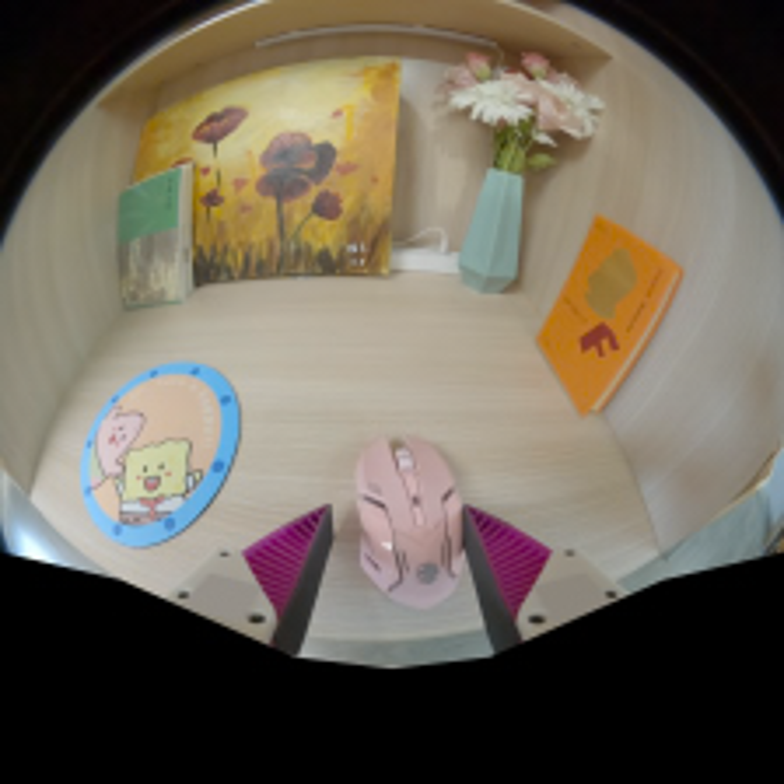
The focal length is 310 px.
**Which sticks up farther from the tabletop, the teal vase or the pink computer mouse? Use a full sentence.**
Of the teal vase and the pink computer mouse, the teal vase is taller.

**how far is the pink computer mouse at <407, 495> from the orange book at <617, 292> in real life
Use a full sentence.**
The Euclidean distance from the orange book at <617, 292> to the pink computer mouse at <407, 495> measures 26.5 centimeters.

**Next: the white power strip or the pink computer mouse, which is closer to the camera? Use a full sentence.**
Looking at the white power strip and the pink computer mouse, the camera sits closer to the pink computer mouse.

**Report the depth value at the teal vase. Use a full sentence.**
Relative to the camera, the teal vase sits at a depth of 39.3 centimeters.

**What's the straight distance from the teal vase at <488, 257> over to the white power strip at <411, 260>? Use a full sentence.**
The distance of the teal vase at <488, 257> from the white power strip at <411, 260> is about 13.7 centimeters.

